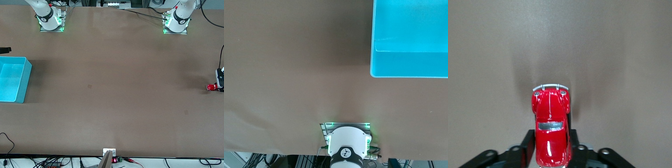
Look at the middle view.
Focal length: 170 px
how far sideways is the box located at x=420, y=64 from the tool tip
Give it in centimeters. Maybe 17.8 centimeters to the right.
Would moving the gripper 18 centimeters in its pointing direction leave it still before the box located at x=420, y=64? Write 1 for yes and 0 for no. 1
